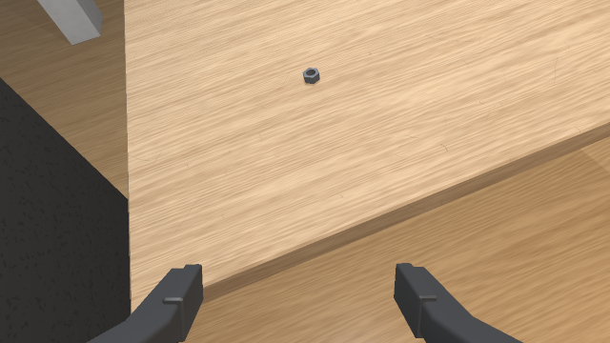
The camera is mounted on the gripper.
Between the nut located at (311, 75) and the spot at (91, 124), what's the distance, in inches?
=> 67.7 inches
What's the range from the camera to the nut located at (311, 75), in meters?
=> 0.362 meters
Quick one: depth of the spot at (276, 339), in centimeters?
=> 96.2 centimeters
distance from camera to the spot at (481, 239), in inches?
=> 41.0 inches
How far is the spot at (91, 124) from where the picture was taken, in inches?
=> 67.1 inches
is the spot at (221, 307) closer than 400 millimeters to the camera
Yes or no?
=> no
